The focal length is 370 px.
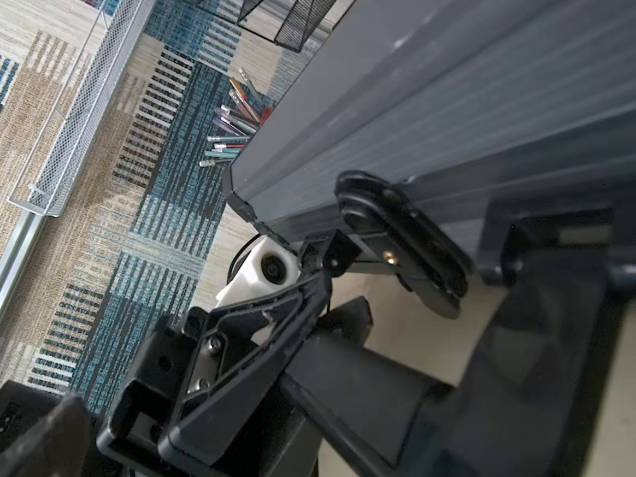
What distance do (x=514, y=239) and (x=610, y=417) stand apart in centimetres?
11.2

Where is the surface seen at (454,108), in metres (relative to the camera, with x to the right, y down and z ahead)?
(0.030, -0.028, 0.087)

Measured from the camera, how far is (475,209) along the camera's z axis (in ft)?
0.38

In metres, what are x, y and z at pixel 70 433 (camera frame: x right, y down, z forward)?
(-0.059, 0.043, 0.083)

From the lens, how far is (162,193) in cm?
63.3

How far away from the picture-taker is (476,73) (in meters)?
0.08

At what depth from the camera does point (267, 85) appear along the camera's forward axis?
2.304ft

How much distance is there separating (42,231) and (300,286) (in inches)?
23.31

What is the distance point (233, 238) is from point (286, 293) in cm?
53.6

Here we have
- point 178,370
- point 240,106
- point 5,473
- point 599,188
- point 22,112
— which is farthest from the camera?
point 22,112

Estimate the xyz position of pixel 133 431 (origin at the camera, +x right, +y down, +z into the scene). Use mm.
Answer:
(-78, 75, 151)

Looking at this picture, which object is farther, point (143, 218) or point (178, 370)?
point (143, 218)

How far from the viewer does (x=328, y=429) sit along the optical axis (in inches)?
4.27

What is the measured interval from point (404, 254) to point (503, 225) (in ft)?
0.13

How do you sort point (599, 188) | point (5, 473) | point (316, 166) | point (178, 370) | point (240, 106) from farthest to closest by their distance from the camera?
point (240, 106) → point (178, 370) → point (316, 166) → point (599, 188) → point (5, 473)

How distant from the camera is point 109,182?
23.53 inches

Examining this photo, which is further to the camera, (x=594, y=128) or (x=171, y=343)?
(x=171, y=343)

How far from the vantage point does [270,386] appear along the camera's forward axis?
0.486 feet

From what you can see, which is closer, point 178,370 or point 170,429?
point 170,429

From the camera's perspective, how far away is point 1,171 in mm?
529

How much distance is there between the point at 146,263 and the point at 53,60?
1.185 feet

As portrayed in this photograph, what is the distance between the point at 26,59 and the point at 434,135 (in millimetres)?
725

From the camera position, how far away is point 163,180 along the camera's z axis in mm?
633
